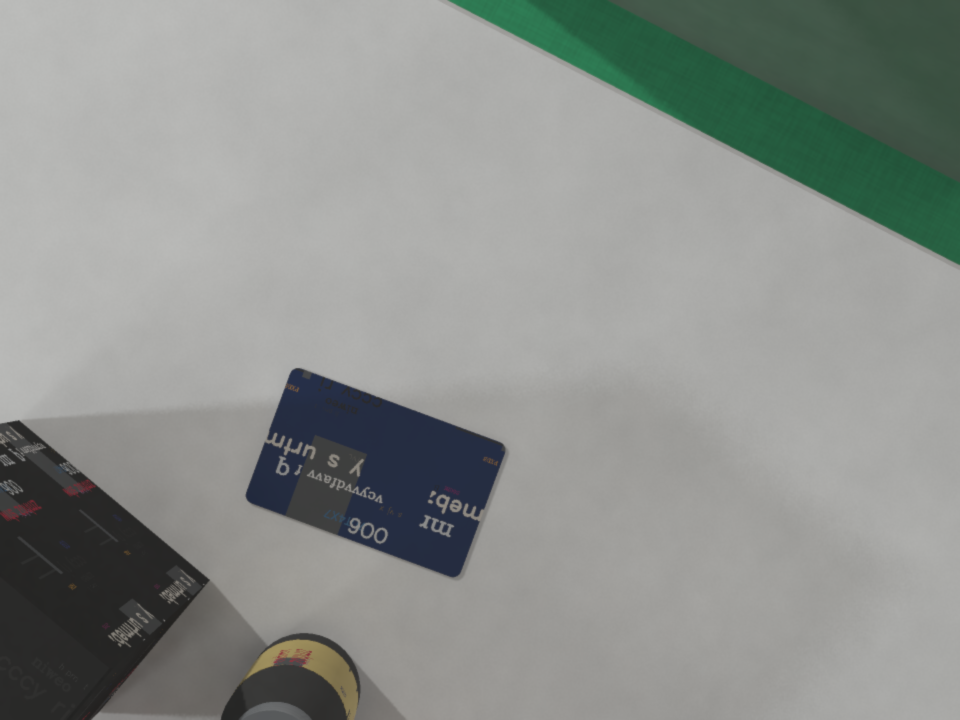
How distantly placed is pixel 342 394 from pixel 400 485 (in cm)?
4.0

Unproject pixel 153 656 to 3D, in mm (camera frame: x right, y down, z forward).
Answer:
(-123, 111, 661)

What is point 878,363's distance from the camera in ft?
2.163

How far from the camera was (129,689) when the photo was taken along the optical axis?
2.168ft

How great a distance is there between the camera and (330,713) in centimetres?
58.0

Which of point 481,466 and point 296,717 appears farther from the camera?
point 481,466

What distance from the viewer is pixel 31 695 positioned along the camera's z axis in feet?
1.592

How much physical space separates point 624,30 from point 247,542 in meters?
0.947

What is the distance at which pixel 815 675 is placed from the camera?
66.1 centimetres

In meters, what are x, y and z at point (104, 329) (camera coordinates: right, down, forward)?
(-0.141, -0.011, 0.659)

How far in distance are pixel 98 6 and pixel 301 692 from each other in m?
0.268

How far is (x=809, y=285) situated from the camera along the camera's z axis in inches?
25.94

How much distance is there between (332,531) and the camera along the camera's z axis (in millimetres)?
659

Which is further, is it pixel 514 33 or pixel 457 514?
pixel 514 33

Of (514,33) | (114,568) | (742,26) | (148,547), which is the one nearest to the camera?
(114,568)

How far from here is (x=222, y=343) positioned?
659 mm

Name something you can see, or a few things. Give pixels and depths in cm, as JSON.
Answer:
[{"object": "card", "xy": [375, 472], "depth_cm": 65.9}]

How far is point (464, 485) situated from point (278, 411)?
7.5 cm
